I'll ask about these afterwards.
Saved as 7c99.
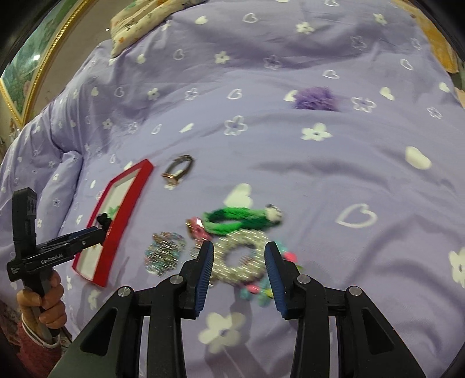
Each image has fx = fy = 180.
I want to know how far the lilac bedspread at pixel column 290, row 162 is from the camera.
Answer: Roughly 21.2 cm.
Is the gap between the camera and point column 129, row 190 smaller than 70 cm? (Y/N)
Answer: Y.
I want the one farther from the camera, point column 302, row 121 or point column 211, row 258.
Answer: Point column 302, row 121.
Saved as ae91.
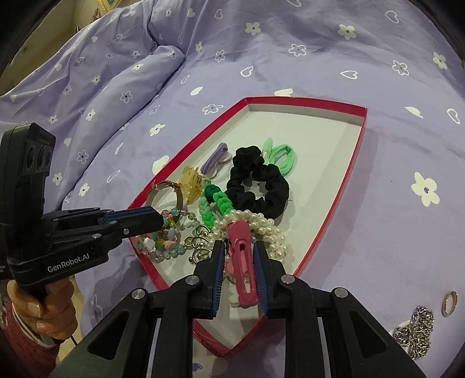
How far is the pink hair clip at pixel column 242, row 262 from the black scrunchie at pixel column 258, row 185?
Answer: Roughly 8.5 cm.
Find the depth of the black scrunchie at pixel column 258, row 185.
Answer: Roughly 17.8 cm.
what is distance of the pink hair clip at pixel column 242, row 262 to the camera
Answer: Roughly 11.6 cm.
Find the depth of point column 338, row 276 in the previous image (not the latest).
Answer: Roughly 11.4 cm.
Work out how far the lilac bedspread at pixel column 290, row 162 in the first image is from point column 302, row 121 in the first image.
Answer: Roughly 8.6 cm.
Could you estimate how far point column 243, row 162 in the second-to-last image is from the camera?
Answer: Roughly 25.0 cm.
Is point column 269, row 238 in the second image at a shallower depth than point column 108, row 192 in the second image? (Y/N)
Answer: Y.
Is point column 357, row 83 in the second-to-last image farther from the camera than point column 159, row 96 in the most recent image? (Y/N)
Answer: N.
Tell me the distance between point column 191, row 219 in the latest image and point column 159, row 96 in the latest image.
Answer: Roughly 53.5 cm.
